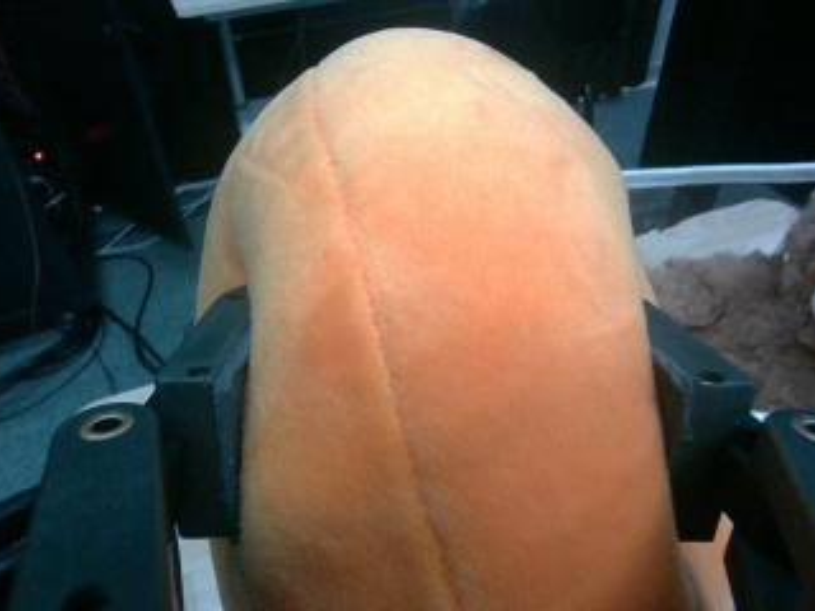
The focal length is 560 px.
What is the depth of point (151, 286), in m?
1.669
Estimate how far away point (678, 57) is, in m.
1.351
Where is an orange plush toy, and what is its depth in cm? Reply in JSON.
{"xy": [457, 490], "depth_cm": 6.8}
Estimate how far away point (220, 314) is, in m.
0.088
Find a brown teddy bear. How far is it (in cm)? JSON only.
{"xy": [803, 311], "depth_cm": 27.9}
